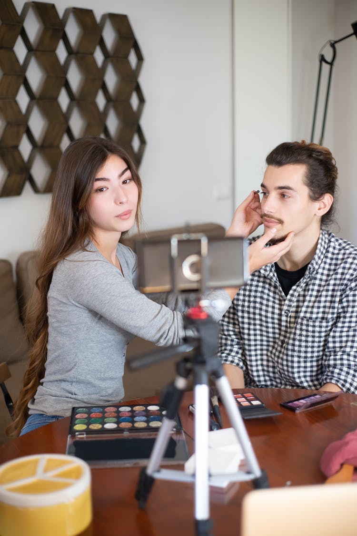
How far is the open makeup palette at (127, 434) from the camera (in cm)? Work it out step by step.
Opposite edges: (68, 435), (183, 431)
Real span across the line of sight ≈ 21.7 cm
Apparent span = √((183 − 68)² + (435 − 431)²) = 115 px
Focal length ≈ 610 px
Depth = focal length × real span ÷ apparent span = 610 × 21.7 ÷ 115 = 115.1 cm
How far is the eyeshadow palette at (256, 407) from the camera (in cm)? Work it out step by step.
Opposite edges: (242, 418), (281, 413)
Real span across the line of sight ≈ 8.1 cm
Apparent span = √((281 − 242)² + (418 − 413)²) = 39 px
Depth = focal length × real span ÷ apparent span = 610 × 8.1 ÷ 39 = 126.7 cm
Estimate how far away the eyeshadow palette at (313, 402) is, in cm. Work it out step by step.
Opposite edges: (285, 408), (339, 392)
Real span across the line of sight ≈ 11.9 cm
Apparent span = √((339 − 285)² + (408 − 392)²) = 56 px
Depth = focal length × real span ÷ apparent span = 610 × 11.9 ÷ 56 = 129.6 cm
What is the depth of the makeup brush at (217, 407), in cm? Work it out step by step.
Opposite edges: (212, 386), (219, 428)
Real span across the line of sight ≈ 8.5 cm
Apparent span = √((219 − 212)² + (428 − 386)²) = 43 px
Depth = focal length × real span ÷ apparent span = 610 × 8.5 ÷ 43 = 120.6 cm
